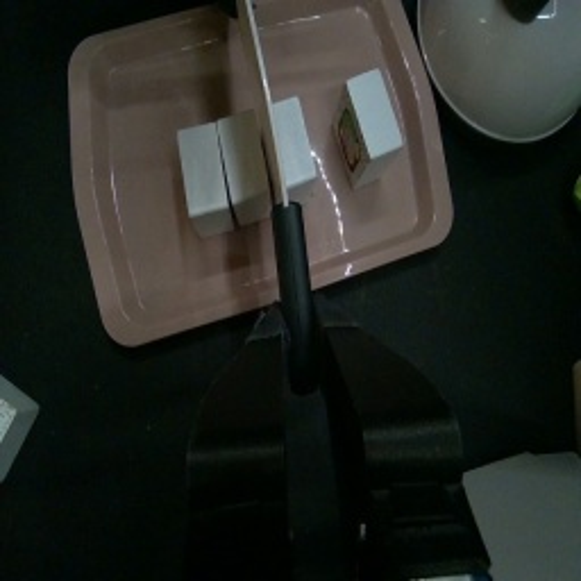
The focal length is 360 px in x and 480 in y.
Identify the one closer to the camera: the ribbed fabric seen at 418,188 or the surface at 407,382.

This photo doesn't show any ribbed fabric.

